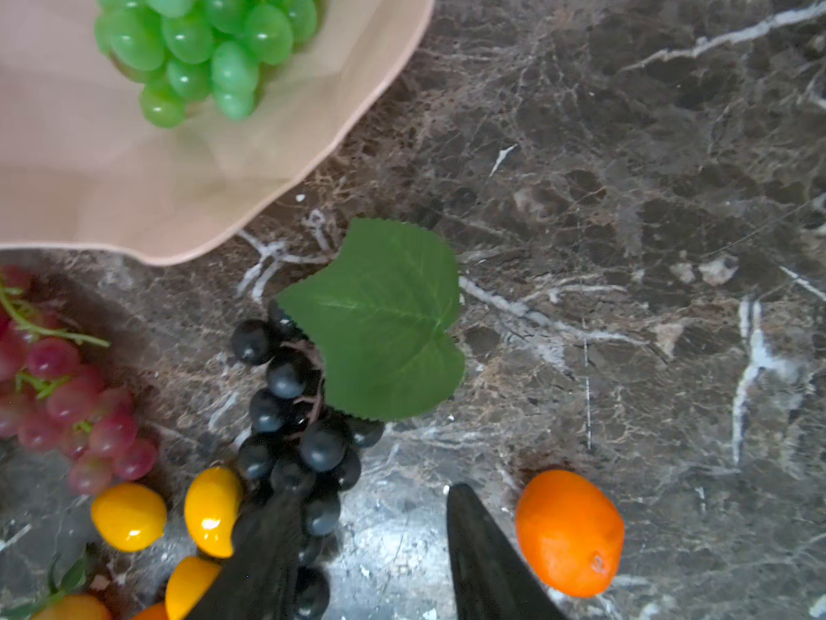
If the robot picked up the fruit bowl seen at (40, 161), which horizontal direction would it need to carry it to reach the tangerine? Format: JSON
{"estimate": "right"}
In the image, to move the tangerine to the fruit bowl seen at (40, 161), is the direction down or up? Format: JSON
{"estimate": "up"}
